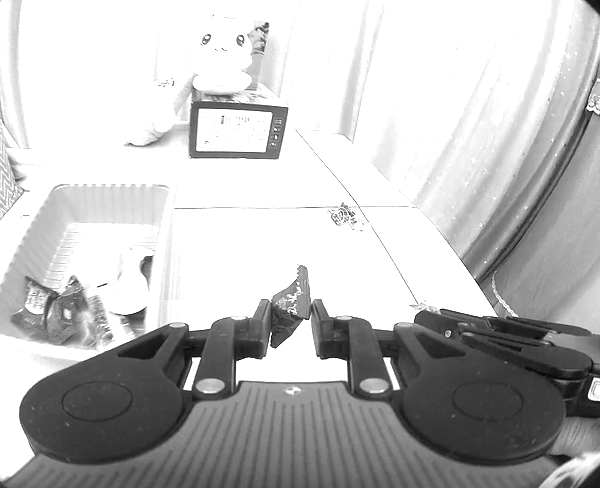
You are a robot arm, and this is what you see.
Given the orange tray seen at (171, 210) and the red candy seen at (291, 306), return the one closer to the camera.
The red candy.
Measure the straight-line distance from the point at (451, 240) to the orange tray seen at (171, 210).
About 1250 mm.
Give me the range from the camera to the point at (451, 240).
About 1183 mm.
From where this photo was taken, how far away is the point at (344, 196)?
About 563 mm.
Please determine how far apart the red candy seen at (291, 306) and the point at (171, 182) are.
About 308 mm.
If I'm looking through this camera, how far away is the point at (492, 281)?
About 1136 mm.
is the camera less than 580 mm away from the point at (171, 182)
Yes.
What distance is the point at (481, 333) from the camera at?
About 139 mm.
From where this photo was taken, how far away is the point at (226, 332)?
About 89 mm.
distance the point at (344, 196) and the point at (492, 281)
About 1113 mm.
